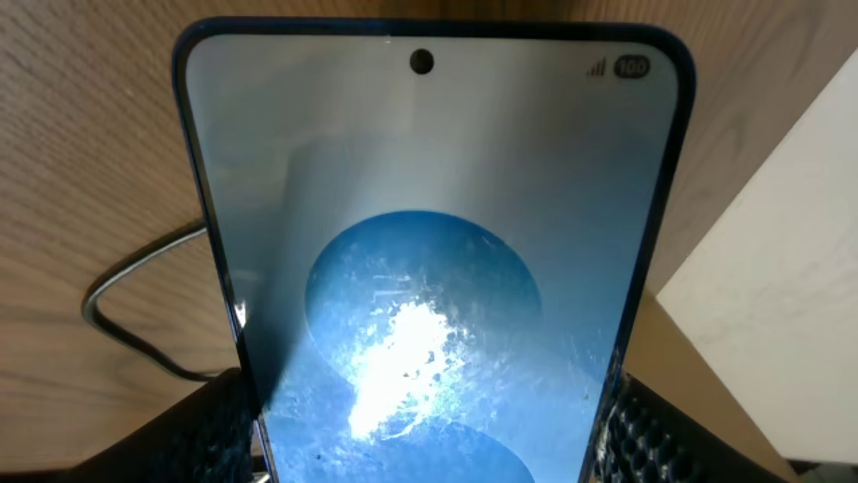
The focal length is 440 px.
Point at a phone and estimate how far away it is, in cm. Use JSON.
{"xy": [433, 158], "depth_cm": 7.0}
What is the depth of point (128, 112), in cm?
14.3
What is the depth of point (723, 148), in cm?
40.2
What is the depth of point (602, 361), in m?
0.084
